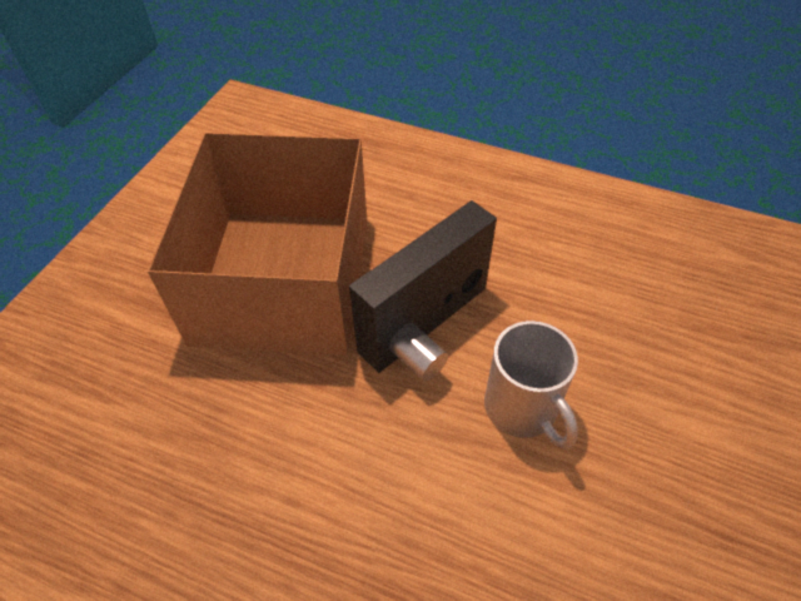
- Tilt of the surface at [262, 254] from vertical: 90°
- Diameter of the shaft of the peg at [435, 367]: 4 centimeters
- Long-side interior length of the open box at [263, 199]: 20 centimeters
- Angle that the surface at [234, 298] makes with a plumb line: 0°
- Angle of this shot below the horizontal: 53°
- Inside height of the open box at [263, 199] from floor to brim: 13 centimeters
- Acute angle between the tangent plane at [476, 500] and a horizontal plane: 0°
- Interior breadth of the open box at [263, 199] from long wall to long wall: 18 centimeters
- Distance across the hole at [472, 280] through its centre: 3 centimeters
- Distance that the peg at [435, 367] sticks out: 5 centimeters
